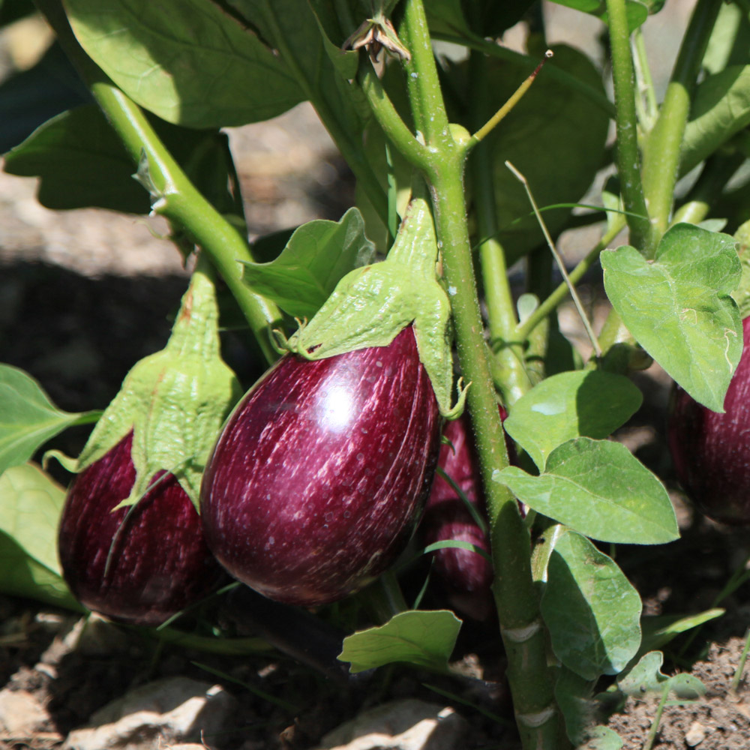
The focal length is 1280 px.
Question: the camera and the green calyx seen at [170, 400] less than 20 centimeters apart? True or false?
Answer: False

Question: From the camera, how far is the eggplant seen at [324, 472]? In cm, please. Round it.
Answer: 47

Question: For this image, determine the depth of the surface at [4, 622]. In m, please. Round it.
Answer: 0.62

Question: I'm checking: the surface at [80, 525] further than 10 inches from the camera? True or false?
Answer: True

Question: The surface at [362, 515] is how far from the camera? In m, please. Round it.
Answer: 0.48

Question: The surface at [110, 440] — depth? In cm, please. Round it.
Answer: 54

